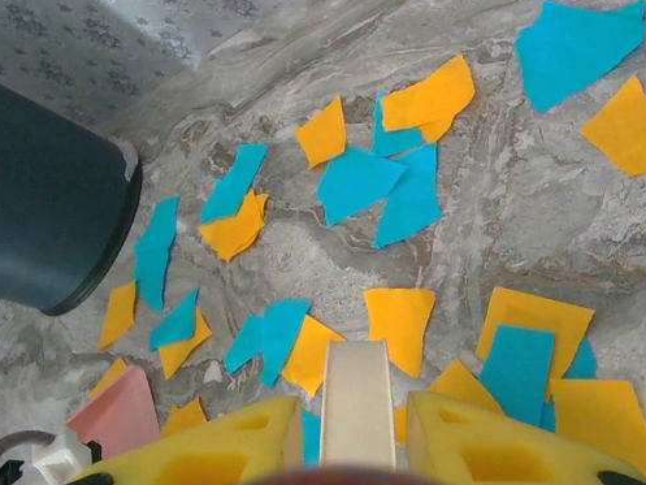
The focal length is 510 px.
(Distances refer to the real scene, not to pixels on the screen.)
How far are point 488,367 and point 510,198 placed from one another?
100mm

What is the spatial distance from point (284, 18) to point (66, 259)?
1.169 ft

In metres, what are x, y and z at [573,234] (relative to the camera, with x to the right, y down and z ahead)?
(0.134, -0.004, 0.264)

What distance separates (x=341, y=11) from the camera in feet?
1.600

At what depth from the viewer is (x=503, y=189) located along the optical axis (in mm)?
302

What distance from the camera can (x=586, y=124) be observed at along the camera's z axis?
281 mm

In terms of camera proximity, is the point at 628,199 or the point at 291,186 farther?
the point at 291,186

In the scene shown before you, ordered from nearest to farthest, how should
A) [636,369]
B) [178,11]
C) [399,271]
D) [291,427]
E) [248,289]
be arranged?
[291,427] < [636,369] < [399,271] < [248,289] < [178,11]

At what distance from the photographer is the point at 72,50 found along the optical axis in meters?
0.657

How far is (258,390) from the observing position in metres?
0.373

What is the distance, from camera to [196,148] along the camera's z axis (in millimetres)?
567

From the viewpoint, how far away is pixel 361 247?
35.9 cm

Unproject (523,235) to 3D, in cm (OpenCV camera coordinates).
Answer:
(11.4, -0.4, 28.4)

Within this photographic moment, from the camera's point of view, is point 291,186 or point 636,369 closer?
point 636,369

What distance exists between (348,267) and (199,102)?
1.157ft

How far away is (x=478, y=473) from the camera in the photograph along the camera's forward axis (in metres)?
0.072

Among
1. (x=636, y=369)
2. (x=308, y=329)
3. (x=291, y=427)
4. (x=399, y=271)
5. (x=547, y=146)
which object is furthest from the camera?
(x=308, y=329)

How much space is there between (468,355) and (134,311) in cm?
36.3

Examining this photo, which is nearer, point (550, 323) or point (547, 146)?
point (550, 323)

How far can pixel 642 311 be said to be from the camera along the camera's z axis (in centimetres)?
23.1

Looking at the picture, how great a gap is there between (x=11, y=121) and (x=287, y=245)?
1.113 feet

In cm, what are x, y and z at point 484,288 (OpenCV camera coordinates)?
(9.3, 2.6, 28.8)

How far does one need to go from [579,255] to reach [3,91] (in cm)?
58.1
